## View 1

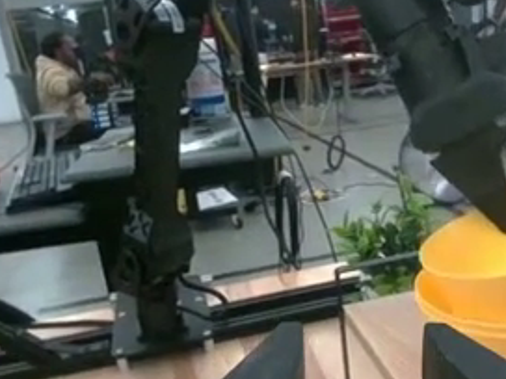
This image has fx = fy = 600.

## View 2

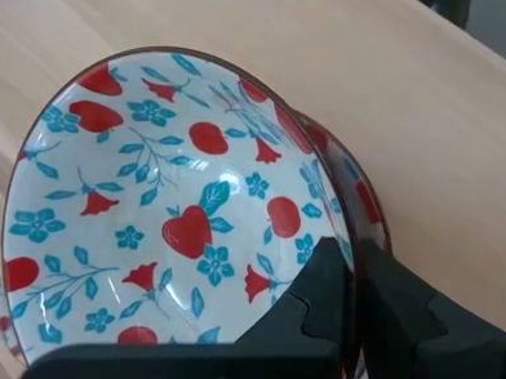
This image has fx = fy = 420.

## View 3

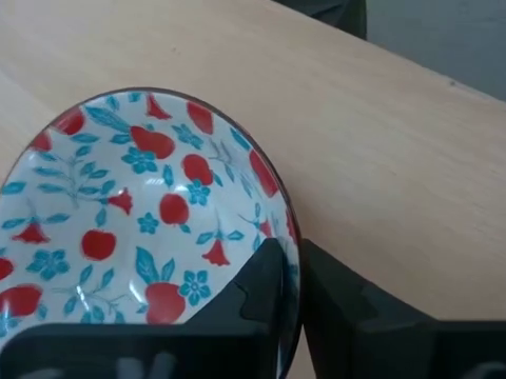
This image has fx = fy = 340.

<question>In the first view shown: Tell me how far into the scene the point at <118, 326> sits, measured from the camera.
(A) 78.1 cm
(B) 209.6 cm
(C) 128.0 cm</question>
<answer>A</answer>
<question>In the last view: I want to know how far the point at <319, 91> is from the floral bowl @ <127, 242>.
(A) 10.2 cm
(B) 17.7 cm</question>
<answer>A</answer>
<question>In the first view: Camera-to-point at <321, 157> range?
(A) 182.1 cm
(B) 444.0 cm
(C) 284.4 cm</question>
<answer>B</answer>
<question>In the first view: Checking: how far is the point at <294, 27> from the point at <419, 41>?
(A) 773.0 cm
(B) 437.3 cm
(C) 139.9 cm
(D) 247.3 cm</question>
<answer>B</answer>
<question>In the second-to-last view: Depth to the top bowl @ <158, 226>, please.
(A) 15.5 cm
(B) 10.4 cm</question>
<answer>A</answer>
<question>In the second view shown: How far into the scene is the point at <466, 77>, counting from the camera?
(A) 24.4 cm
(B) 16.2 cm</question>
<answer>B</answer>
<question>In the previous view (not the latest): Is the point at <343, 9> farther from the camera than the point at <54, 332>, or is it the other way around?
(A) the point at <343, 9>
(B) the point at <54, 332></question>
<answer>A</answer>
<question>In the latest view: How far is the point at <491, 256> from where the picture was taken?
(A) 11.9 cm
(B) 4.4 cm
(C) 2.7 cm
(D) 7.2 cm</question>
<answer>A</answer>
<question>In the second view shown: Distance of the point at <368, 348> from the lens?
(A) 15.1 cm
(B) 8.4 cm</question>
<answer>B</answer>
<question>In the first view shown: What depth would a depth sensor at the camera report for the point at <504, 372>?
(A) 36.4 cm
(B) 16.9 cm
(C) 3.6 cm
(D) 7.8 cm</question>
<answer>D</answer>
